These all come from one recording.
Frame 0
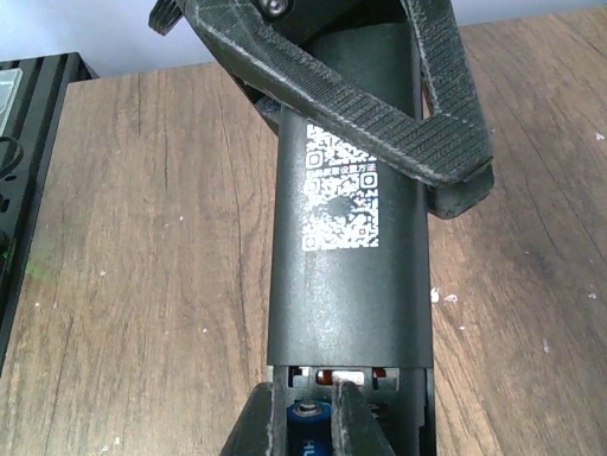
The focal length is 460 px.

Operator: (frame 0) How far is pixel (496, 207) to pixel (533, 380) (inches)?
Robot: Around 6.0 in.
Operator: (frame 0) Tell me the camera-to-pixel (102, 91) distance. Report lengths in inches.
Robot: Around 21.3 in.
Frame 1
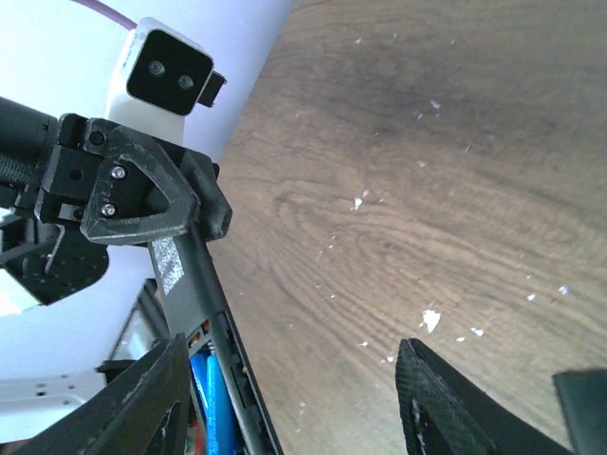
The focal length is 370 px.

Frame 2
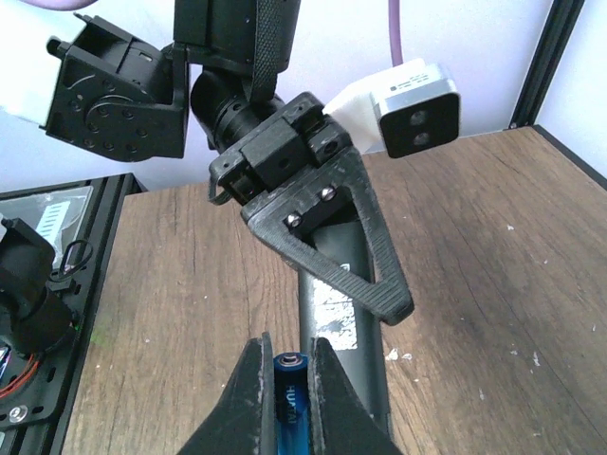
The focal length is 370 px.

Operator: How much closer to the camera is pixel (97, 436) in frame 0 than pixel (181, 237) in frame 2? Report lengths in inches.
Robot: 8.4 in.
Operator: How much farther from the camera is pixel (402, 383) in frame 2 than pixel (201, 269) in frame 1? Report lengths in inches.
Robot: 7.4 in.
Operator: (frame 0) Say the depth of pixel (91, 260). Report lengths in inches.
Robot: Around 15.8 in.
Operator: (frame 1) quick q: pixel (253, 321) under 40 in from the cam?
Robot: Yes.
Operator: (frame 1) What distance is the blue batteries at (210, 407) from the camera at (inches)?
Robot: Around 5.7 in.
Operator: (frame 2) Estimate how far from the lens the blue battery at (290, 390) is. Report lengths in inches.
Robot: Around 3.7 in.
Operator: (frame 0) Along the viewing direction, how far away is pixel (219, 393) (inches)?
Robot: Around 12.7 in.
